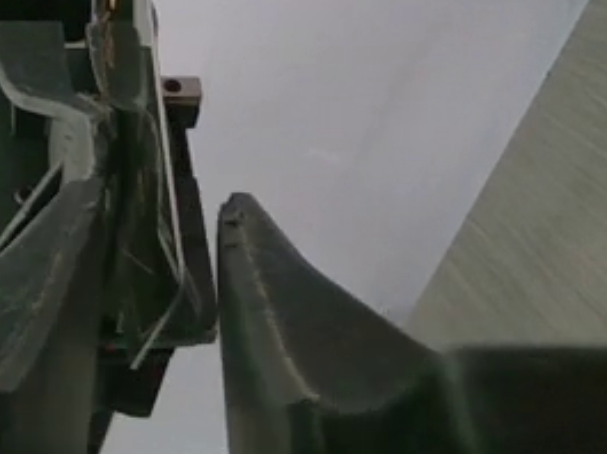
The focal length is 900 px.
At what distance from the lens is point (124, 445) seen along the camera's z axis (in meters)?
0.825

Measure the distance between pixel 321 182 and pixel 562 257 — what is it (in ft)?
0.794

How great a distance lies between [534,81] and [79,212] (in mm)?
657

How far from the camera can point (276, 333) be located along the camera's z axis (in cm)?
8.9

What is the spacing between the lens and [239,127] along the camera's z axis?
0.738 metres

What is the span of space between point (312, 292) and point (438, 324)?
1.975ft

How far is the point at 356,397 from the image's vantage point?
0.069 meters

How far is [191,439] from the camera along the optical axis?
829 millimetres

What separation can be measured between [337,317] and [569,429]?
59mm

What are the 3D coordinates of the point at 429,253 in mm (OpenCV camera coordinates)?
(103, 20, 789)

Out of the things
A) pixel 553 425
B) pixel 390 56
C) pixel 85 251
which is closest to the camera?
pixel 553 425

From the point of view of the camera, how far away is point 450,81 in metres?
0.739

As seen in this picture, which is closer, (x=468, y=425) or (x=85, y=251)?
(x=468, y=425)

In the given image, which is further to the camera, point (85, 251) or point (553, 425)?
point (85, 251)

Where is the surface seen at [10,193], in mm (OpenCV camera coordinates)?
(-79, -9, 236)

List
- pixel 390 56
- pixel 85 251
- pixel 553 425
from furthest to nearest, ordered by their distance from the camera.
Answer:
pixel 390 56, pixel 85 251, pixel 553 425

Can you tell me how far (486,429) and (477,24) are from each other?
0.717 meters

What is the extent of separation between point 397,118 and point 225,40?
15.4 cm

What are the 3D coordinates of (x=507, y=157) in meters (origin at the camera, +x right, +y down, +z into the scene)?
(0.149, -0.054, 0.694)

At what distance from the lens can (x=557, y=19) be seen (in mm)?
728

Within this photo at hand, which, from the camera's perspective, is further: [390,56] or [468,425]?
[390,56]

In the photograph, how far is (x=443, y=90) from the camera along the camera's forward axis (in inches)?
29.20

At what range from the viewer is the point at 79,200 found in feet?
0.441
